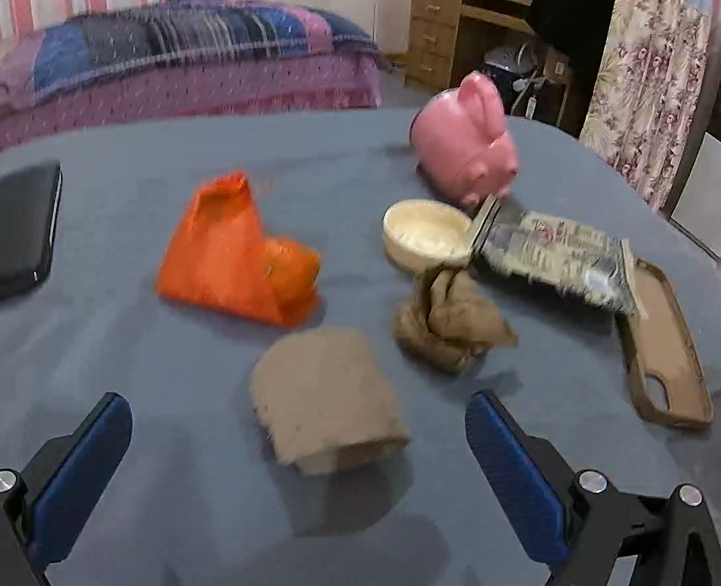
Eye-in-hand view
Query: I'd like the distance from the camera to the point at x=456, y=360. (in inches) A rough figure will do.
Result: The camera is 7 in from the point at x=456, y=360.
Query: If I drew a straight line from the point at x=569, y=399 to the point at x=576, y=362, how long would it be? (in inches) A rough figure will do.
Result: I get 1 in.
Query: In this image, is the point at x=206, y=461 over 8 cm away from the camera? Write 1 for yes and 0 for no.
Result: 1
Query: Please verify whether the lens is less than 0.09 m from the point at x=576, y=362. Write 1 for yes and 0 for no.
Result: 0
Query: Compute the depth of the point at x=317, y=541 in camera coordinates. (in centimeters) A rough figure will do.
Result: 13 cm or so.
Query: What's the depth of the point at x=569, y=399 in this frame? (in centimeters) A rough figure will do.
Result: Estimated at 19 cm.
